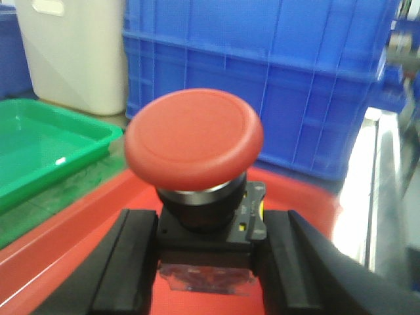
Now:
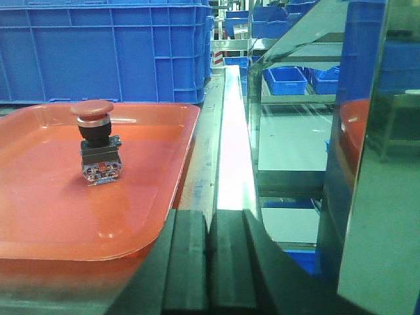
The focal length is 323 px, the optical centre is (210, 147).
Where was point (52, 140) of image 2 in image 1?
hidden
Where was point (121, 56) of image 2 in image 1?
[266, 111]
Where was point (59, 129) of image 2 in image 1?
hidden
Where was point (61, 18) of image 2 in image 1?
[216, 63]
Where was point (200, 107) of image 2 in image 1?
[341, 188]
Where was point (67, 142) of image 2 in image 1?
hidden
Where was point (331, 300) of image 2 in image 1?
on the gripper
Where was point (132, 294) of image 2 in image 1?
on the gripper
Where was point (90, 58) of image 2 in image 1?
hidden
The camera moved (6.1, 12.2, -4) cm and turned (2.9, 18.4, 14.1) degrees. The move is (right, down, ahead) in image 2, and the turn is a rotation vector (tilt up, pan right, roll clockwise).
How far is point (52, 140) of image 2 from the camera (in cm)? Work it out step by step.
Match in image 1: hidden, so can't triangulate
Depth ≈ 42.5 cm
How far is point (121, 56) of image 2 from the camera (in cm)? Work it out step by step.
Match in image 1: (266, 111)
Lens distortion: small
Corrected for the turn = (266, 111) rotated by (-2.9, -18.4, -14.1) degrees = (154, 128)
Disparity in y = 128 - 56 = 72 px
Pixels from centre = 128 - 147 = -19 px
Depth = (focal length * move down - pixels from centre * move ahead) / disparity = (323 * 12.2 - (-19) * (-4)) / 72 = (3940.6 - 76) / 72 = 3864.6 / 72 = 53.7 cm
